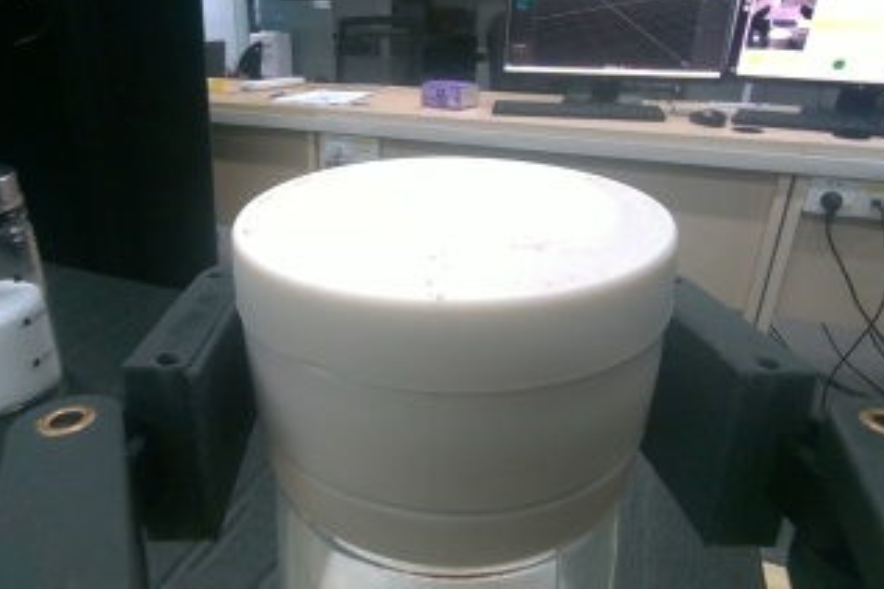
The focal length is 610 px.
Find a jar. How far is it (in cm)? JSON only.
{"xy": [457, 351], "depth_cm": 5.9}
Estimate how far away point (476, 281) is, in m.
0.061
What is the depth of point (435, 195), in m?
0.083
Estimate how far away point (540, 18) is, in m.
1.736
